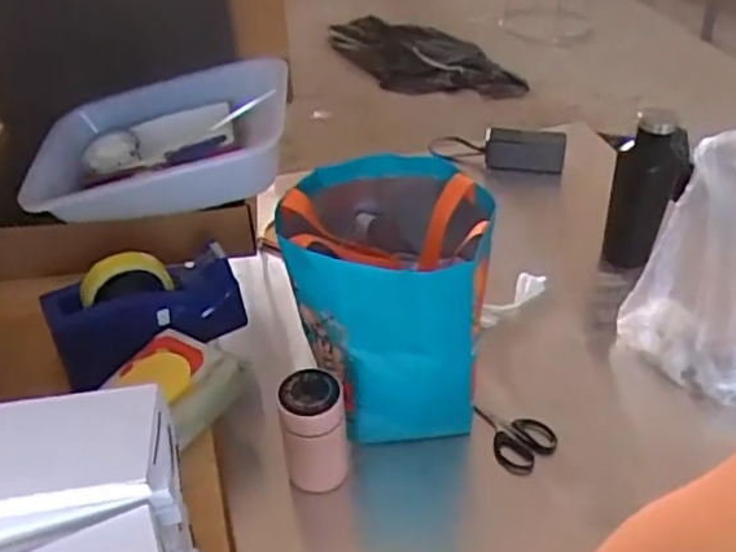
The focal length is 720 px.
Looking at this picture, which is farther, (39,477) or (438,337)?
(438,337)

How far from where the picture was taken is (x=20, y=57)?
1.386 meters

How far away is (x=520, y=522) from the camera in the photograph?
843 mm

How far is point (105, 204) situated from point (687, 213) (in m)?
0.696

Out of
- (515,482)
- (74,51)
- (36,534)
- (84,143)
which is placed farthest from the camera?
(74,51)

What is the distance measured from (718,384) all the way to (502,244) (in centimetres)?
48.6

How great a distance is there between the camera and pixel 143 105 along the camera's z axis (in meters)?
1.221

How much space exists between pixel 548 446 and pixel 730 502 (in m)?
0.495

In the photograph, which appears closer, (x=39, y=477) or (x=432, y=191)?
(x=39, y=477)

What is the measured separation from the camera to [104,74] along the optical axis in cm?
137.7

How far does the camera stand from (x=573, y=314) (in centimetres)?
95.4

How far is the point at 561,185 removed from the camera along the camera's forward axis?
1.230 metres

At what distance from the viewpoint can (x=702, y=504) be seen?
32.5 centimetres

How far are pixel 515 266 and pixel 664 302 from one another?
392mm

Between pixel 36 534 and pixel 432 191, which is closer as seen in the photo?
pixel 36 534

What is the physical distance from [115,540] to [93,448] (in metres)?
0.073

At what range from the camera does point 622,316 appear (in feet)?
2.952

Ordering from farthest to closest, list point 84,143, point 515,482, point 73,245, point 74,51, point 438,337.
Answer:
point 74,51 → point 84,143 → point 73,245 → point 515,482 → point 438,337

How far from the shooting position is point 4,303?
3.073 ft

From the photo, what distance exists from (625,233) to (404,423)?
47.7 centimetres

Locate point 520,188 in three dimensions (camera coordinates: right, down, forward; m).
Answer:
(0.263, -0.151, 1.240)

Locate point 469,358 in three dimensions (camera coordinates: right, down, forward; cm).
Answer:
(10.3, 8.3, 72.8)

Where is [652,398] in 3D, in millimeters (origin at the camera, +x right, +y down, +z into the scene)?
(336, 144, 846)
